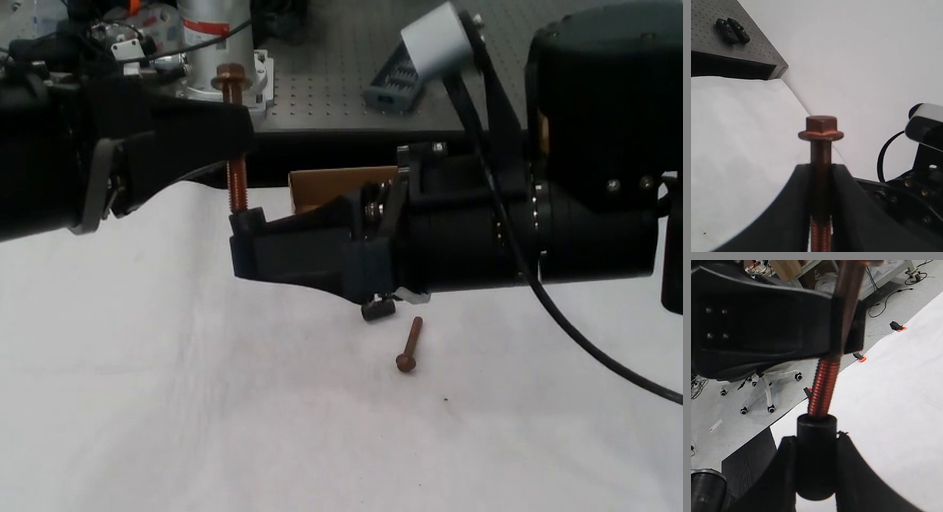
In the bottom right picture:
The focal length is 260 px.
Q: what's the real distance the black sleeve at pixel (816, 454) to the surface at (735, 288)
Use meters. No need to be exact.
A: ~0.07 m
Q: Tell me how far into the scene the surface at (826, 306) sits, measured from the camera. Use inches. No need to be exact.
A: ~3 in
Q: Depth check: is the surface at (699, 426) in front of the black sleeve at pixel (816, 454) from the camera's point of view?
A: nope
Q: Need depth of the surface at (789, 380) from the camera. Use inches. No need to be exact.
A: ~96 in
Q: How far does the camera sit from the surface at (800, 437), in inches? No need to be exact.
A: ~4 in
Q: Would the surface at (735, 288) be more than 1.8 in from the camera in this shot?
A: yep
